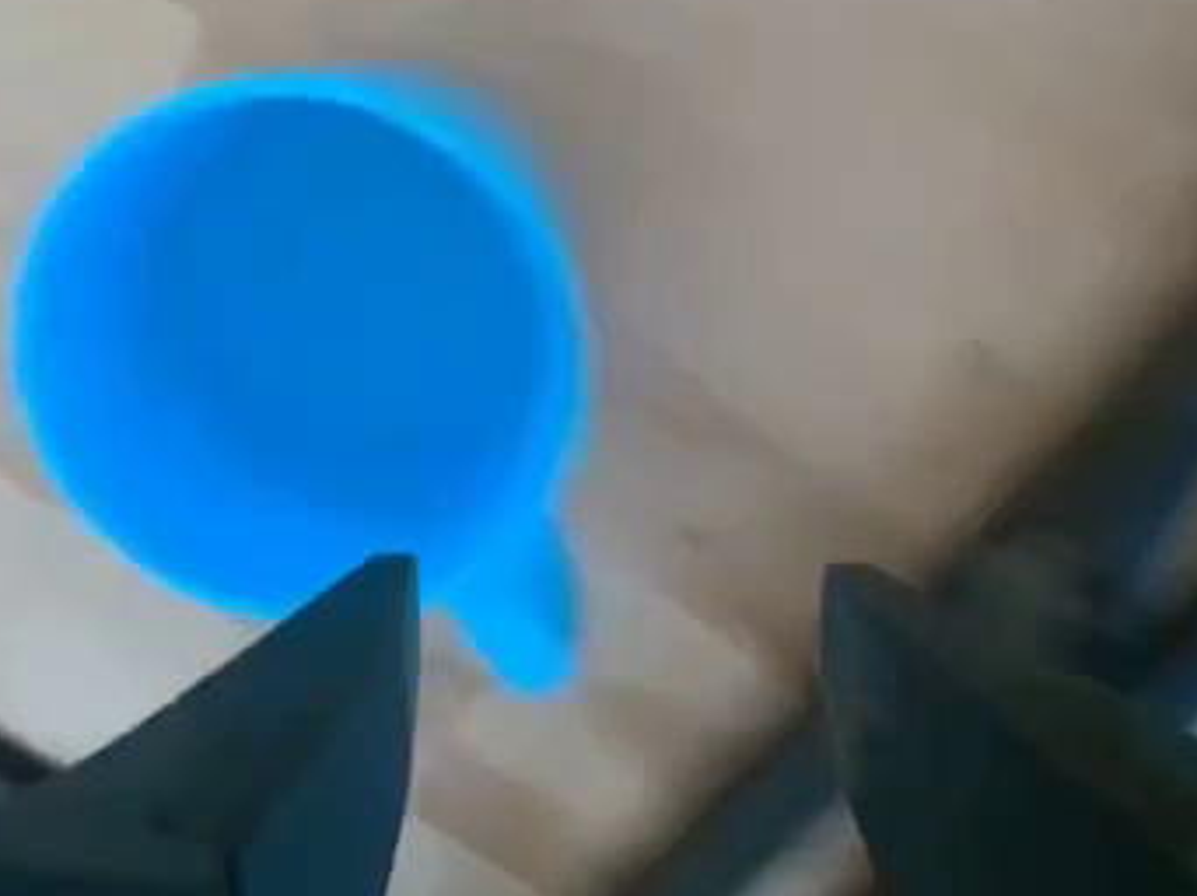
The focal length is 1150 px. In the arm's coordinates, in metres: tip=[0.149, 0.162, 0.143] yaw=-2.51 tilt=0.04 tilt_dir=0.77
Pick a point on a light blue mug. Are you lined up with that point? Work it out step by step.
Light blue mug: at (208, 404)
Spot straight below the gripper: (606, 238)
Gap right in the picture ≈ -0.069 m
Gap up in the picture ≈ -0.014 m
Picture right, in the arm's axes = (cos(yaw), sin(yaw)) = (cos(-2.51), sin(-2.51)) = (-0.807, -0.590)
Picture up, in the arm's axes = (-sin(yaw), cos(yaw)) = (0.590, -0.807)
Move = gap right · picture right + gap up · picture up = -0.069 · (-0.807, -0.590) + (-0.014) · (0.590, -0.807) = (0.047, 0.052) m
Target = tip + move = (0.149, 0.162) + (0.047, 0.052) = (0.196, 0.214) m
Length of the move = √(0.047² + 0.052²) = 0.070 m
Lined up (within 0.02 m)? 0.070 ≥ 0.02, so no
